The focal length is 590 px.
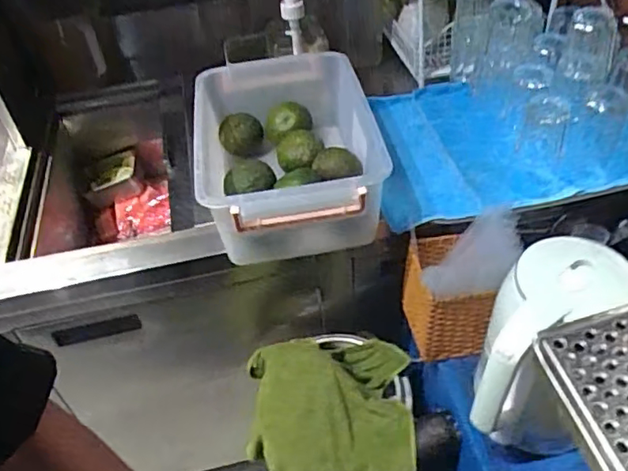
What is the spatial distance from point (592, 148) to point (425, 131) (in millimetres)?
276

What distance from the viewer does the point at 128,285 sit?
2.940 ft

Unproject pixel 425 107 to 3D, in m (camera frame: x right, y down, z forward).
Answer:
(0.208, -0.239, 1.101)

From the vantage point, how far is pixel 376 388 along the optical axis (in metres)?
0.98

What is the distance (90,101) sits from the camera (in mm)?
1241

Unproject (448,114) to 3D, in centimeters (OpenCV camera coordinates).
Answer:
(24.5, -21.9, 106.8)

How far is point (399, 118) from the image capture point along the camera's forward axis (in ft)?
3.67

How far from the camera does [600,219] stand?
97.4cm

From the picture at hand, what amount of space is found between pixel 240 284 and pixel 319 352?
169 millimetres

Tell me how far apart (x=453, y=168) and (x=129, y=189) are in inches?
28.55

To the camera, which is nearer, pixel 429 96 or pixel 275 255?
pixel 275 255

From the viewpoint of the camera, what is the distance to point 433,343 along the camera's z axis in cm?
87.7

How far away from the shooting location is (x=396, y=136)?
1037 mm

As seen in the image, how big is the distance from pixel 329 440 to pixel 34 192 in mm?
680

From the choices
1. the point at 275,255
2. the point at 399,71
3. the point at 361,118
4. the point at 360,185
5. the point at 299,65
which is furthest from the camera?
the point at 399,71

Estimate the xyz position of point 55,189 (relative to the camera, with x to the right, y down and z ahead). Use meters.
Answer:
(-0.575, -0.103, 1.312)

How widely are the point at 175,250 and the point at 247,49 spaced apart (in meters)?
0.65

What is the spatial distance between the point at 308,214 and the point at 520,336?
0.976 feet

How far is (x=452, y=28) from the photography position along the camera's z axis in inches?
42.95

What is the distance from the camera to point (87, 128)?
54.09 inches

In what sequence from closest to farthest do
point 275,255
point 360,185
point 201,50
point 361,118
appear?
point 360,185
point 275,255
point 361,118
point 201,50

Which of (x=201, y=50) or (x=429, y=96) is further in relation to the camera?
(x=201, y=50)

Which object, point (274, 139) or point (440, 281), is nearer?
point (440, 281)
